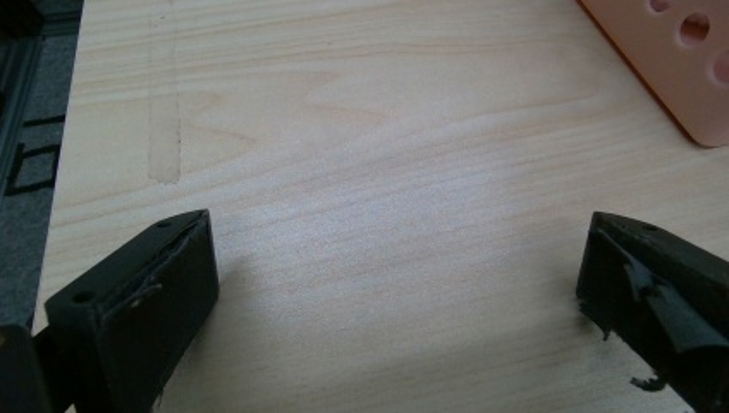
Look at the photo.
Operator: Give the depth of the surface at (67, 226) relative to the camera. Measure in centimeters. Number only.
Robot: 10.4
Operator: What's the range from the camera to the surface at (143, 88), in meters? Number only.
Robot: 0.126
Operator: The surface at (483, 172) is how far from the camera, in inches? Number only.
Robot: 4.4
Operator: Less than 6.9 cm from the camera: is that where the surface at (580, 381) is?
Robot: No
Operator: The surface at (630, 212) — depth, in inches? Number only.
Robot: 4.2
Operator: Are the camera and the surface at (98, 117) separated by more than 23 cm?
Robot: No
